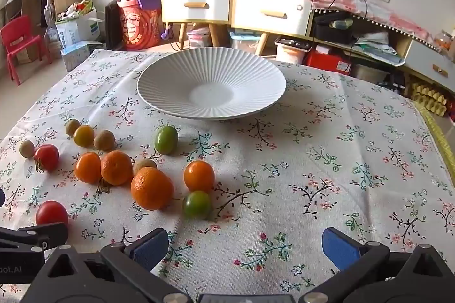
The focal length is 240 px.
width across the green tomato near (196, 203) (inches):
1
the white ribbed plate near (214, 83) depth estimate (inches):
14
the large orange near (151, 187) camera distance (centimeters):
19
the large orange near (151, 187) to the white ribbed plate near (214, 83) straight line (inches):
9
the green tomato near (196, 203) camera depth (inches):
8
